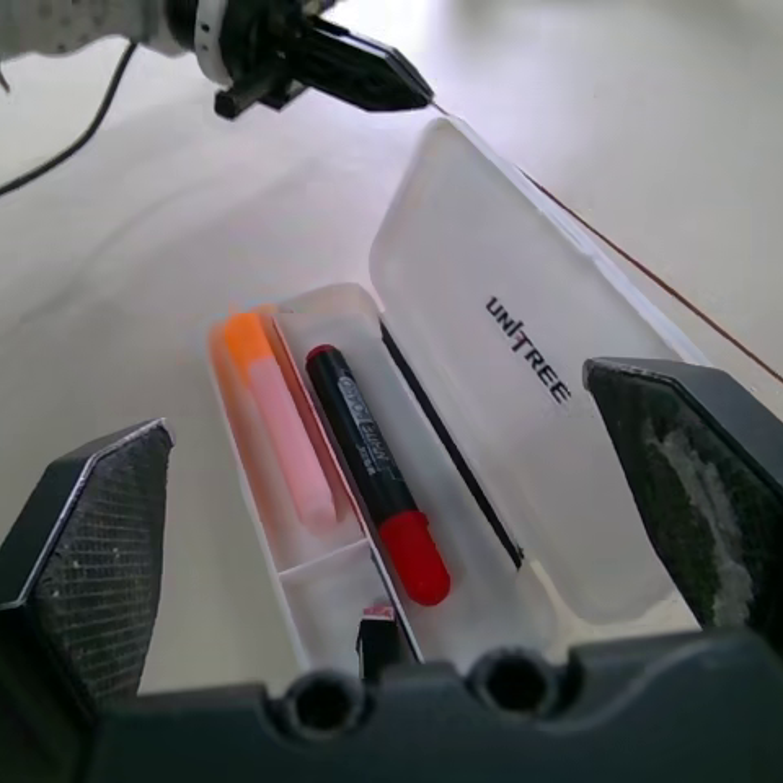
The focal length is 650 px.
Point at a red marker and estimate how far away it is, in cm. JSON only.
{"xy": [376, 472], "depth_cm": 24.8}
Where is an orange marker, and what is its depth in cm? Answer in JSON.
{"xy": [269, 416], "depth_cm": 26.4}
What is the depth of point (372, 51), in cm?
29.6
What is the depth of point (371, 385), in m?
0.298
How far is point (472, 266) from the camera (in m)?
0.257
